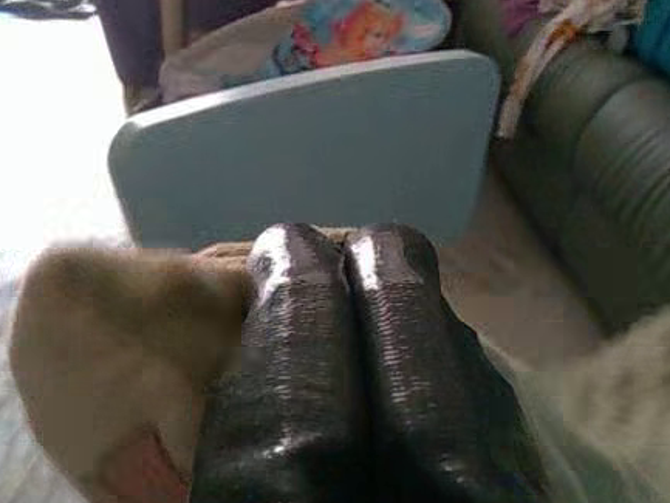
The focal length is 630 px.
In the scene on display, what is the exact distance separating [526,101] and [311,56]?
0.495 metres

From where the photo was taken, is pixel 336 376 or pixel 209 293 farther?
pixel 209 293

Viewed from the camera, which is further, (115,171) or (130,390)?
(115,171)

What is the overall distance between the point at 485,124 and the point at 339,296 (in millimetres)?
546

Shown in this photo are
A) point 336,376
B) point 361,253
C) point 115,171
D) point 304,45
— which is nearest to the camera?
point 336,376

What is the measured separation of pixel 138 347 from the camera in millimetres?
88

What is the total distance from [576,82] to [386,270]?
1141 mm

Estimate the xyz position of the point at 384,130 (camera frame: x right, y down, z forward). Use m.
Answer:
(0.041, -0.100, 0.522)

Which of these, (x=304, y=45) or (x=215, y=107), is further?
(x=304, y=45)

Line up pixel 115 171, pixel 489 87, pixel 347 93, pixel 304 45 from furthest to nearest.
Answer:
pixel 304 45 → pixel 489 87 → pixel 347 93 → pixel 115 171

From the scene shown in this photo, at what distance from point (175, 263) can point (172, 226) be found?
366mm

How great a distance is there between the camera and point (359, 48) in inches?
54.77

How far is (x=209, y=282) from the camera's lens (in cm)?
9.0

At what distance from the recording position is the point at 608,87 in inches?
41.16

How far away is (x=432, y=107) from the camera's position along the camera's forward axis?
1.776ft

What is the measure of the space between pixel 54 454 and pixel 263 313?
5.1 cm

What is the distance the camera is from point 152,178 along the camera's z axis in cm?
42.1

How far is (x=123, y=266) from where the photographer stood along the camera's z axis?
87 millimetres

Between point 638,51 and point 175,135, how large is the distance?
92.8 cm

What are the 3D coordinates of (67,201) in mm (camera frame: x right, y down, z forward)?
(-548, -101, 1255)

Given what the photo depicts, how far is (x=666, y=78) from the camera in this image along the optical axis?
1.014 m

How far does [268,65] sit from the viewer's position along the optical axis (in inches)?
55.75

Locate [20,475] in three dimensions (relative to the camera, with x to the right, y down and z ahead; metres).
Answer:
(-0.431, 0.308, 0.850)
